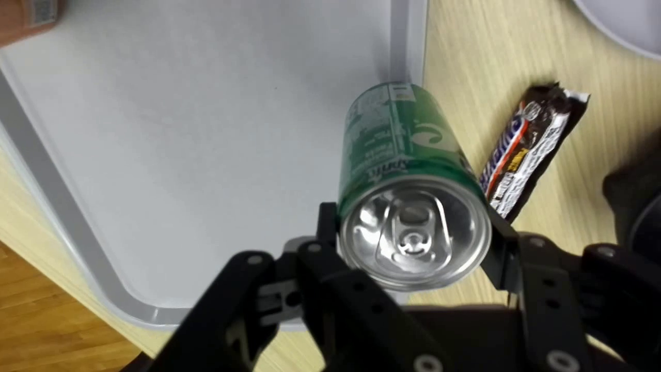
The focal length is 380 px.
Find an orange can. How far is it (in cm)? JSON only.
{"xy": [26, 19], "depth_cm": 20.7}
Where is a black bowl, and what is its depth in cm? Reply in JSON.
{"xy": [628, 188], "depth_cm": 25.5}
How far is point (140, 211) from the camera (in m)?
0.329
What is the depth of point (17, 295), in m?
1.561
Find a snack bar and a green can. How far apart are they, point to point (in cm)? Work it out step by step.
Snack bar: pixel (526, 150), depth ≈ 25.3 cm
Green can: pixel (398, 134), depth ≈ 15.5 cm
Offset in the image plane ≈ 10.3 cm
Depth offset = 25.3 − 15.5 = 9.8 cm
Distance = √(offset in the image plane² + depth offset²) = √(10.3² + 9.8²) = 14.2 cm
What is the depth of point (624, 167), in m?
0.285
